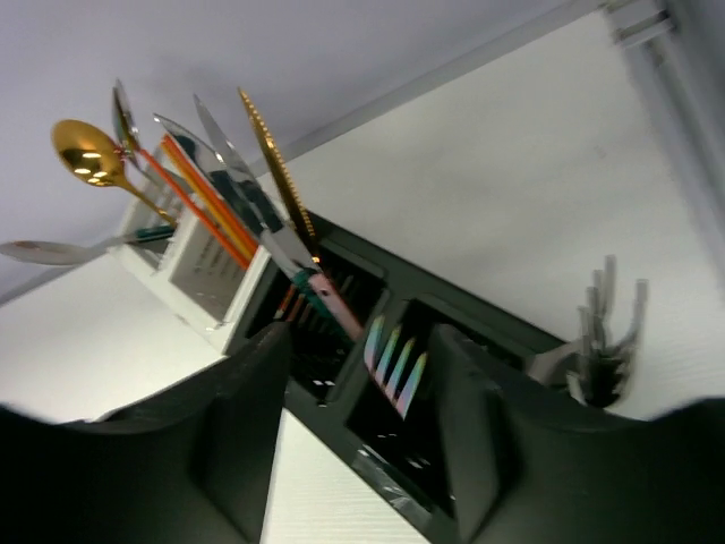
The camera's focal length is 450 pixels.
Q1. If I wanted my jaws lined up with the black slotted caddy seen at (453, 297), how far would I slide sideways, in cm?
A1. 4.6 cm to the right

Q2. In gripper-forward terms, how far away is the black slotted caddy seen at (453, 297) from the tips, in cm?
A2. 5.1 cm

